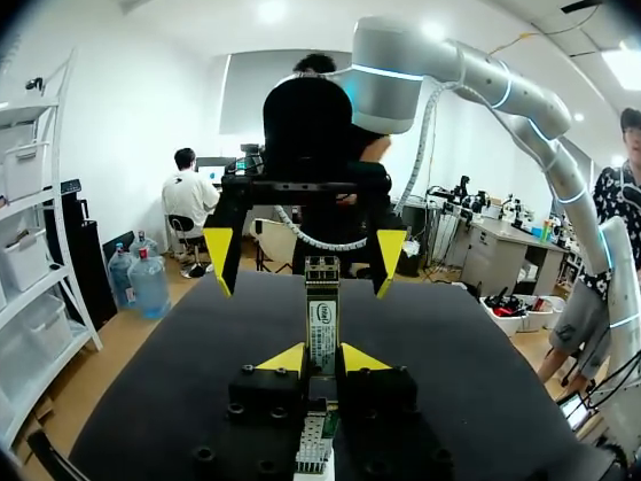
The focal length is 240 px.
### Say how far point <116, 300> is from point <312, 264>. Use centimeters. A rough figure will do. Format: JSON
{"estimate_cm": 206}

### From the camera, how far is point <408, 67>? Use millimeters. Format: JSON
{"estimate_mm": 229}

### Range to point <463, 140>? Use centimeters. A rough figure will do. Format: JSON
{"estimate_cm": 250}

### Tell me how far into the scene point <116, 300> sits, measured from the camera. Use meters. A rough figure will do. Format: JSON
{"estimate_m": 1.35}

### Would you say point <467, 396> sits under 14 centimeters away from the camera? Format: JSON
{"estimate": false}

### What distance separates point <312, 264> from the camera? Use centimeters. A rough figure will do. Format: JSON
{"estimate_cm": 13}

